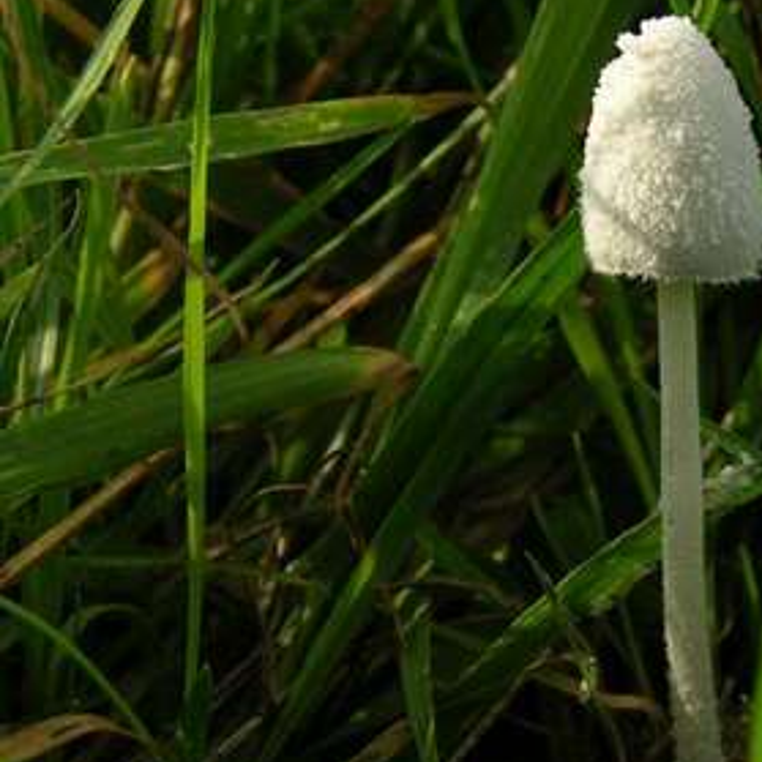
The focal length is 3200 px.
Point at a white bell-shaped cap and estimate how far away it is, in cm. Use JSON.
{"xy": [673, 165], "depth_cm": 32.0}
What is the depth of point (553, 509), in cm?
41.6
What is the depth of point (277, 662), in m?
0.383
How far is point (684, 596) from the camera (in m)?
0.348
